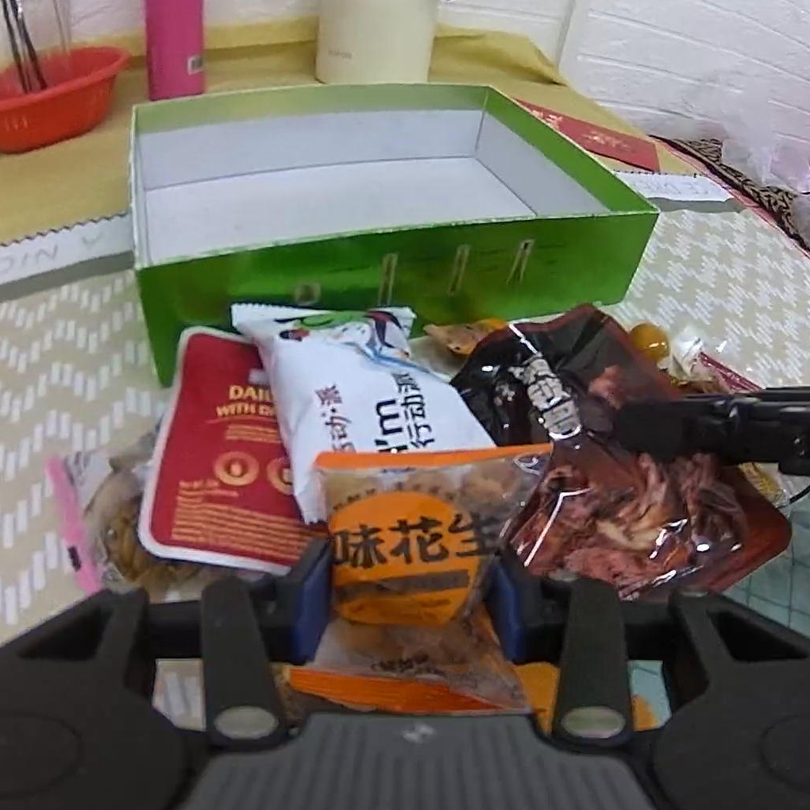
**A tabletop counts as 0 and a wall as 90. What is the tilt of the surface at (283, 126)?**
~88°.

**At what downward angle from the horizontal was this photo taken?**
~47°.

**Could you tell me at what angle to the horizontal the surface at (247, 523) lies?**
~16°.

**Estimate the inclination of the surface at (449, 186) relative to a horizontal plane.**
~0°.

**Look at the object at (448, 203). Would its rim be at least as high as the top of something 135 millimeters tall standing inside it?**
Nope.

